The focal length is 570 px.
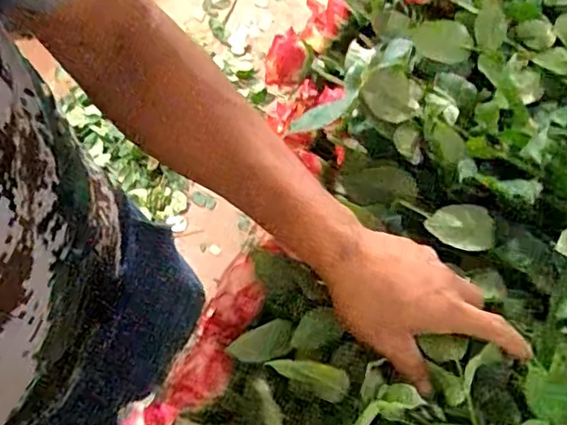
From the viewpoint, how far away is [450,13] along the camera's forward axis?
0.622 m

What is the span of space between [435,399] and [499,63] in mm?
366

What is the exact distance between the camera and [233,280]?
0.447 m

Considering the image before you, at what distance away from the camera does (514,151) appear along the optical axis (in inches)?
21.06

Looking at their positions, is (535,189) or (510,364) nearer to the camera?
(510,364)

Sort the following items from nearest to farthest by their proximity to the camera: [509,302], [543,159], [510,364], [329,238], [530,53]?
[329,238] → [510,364] → [509,302] → [543,159] → [530,53]

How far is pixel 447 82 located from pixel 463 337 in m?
0.279

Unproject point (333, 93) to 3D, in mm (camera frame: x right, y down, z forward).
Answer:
(49, -116, 558)

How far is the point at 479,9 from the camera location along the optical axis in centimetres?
60.6

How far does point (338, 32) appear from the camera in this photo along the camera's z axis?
66.2 cm

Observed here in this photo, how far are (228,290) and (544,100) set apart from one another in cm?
39.5

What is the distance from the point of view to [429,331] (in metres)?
0.407

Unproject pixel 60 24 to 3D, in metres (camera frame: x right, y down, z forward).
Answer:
(-0.127, -0.107, 0.328)

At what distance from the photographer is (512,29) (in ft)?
1.943

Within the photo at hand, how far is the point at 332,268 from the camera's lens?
390mm

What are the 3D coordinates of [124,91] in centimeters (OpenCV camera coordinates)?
(-10.3, -7.9, 37.3)

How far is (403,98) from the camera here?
0.513 m

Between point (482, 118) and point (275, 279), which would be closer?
point (275, 279)

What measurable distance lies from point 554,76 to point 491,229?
20.0 cm

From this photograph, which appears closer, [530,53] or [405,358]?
[405,358]

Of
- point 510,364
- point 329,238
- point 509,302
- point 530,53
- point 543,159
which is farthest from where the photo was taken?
point 530,53

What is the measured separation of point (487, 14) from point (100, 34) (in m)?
0.426

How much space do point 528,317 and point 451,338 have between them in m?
0.092
